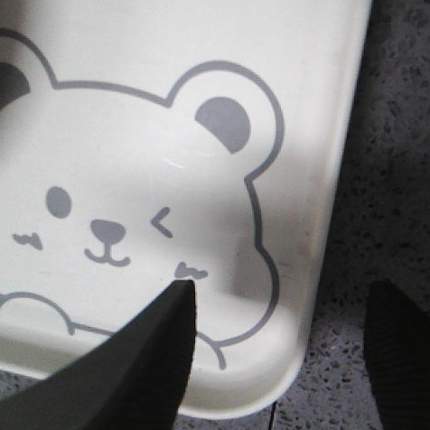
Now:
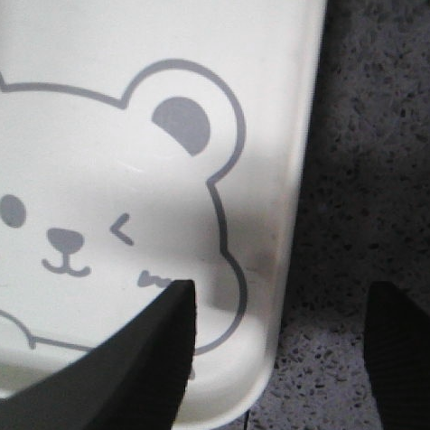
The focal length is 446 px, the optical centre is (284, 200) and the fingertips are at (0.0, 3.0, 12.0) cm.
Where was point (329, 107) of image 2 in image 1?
[366, 109]
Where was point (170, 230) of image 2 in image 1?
[206, 224]
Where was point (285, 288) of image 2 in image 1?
[318, 283]
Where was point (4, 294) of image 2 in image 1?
[47, 281]
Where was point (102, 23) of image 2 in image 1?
[151, 26]
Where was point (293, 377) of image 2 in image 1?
[320, 370]
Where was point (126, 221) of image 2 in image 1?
[166, 215]
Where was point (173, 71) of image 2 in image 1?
[217, 73]
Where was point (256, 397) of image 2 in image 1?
[284, 388]
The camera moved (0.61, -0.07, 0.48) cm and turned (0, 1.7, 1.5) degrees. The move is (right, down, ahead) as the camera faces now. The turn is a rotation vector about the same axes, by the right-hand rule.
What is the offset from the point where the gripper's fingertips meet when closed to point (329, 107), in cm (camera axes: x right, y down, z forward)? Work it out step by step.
Match in image 1: (366, 109)
Lens distortion: small
Corrected for the turn = (366, 109) rotated by (0, -1.7, -1.5) degrees = (350, 108)
Shift in x = 350 - 329 = 21 px
Pixels from centre = 350 - 284 = 66 px
Depth = (focal length × move right - pixels from centre × move ahead) / shift = (446 × 0.61 - 66 × 0.48) / 21 = (272.06 - 31.68) / 21 = 240.38 / 21 = 11.4 cm
Right of the camera = (x - centre x) × depth / focal length = (329 - 284) × 11.4 / 446 = 1.2 cm
Down from the camera = (y - centre y) × depth / focal length = (107 - 200) × 11.4 / 446 = -2.4 cm
From the fingertips = (right, down, depth) - fingertips = (1.2, -2.4, 11.4) - (0.0, 3.0, 12.0) = (1.2, -5.4, -0.6) cm
Is that point where the fingertips would close? no
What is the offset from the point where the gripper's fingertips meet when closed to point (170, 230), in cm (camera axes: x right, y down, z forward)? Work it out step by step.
Match in image 1: (206, 224)
Lens distortion: small
Corrected for the turn = (206, 224) rotated by (0, -1.7, -1.5) degrees = (193, 226)
Shift in x = 193 - 170 = 23 px
Pixels from centre = 193 - 284 = -91 px
Depth = (focal length × move right - pixels from centre × move ahead) / shift = (446 × 0.61 - (-91) × 0.48) / 23 = (272.06 - (-43.68)) / 23 = 315.74 / 23 = 13.7 cm
Right of the camera = (x - centre x) × depth / focal length = (170 - 284) × 13.7 / 446 = -3.5 cm
Down from the camera = (y - centre y) × depth / focal length = (230 - 200) × 13.7 / 446 = 0.9 cm
From the fingertips = (right, down, depth) - fingertips = (-3.5, 0.9, 13.7) - (0.0, 3.0, 12.0) = (-3.5, -2.1, 1.7) cm
Is that point where the fingertips would close? no
